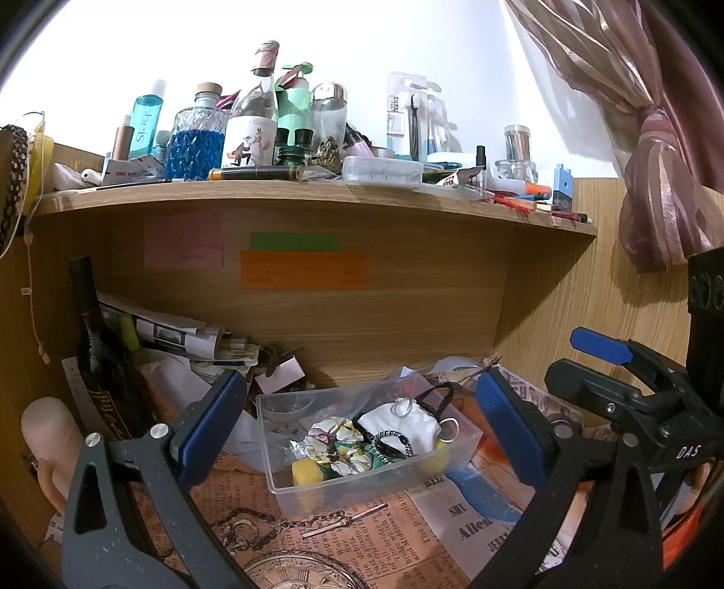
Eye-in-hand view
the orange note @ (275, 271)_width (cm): 6
